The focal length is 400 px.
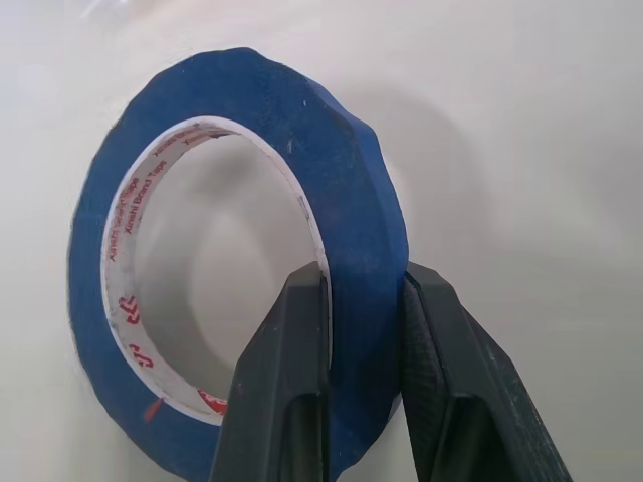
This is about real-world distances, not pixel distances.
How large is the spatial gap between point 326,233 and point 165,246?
0.105 m

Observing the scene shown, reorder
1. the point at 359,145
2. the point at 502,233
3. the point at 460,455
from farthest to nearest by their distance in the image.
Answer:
the point at 502,233, the point at 359,145, the point at 460,455

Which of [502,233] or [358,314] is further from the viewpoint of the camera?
[502,233]

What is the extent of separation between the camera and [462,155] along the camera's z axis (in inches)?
5.37

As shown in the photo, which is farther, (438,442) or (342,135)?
(342,135)

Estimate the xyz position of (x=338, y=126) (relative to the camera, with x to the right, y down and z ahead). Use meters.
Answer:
(0.004, -0.026, 0.088)

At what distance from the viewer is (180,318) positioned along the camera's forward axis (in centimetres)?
15.5

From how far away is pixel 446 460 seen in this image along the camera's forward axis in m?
0.063

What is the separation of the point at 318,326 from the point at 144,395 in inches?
3.21

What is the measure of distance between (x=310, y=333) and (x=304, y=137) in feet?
0.156

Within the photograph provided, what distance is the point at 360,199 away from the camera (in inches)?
3.32

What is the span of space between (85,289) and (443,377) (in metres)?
0.126

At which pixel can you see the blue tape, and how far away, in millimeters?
(353, 201), 85 millimeters

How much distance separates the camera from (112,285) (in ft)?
0.446

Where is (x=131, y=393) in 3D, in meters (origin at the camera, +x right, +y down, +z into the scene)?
(-0.059, 0.047, 0.122)

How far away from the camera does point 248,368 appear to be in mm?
64

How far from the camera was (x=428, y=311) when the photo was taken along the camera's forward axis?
0.069m

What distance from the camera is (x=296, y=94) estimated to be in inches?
3.71
